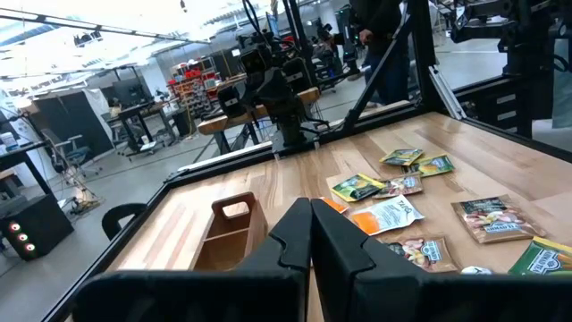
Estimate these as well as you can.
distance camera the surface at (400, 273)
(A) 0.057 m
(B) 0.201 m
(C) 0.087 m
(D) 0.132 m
(A)
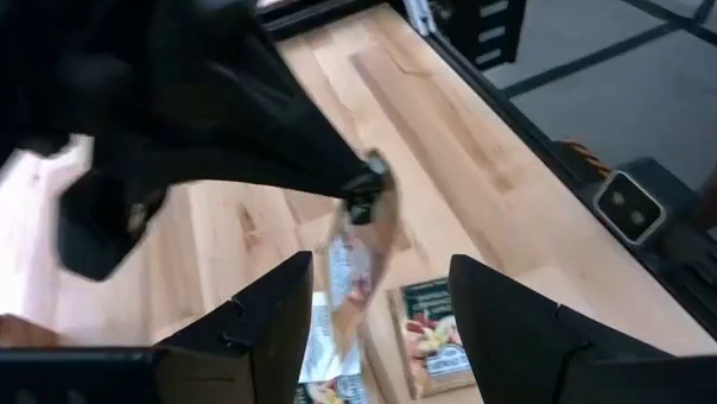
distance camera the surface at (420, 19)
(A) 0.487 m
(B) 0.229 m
(A)
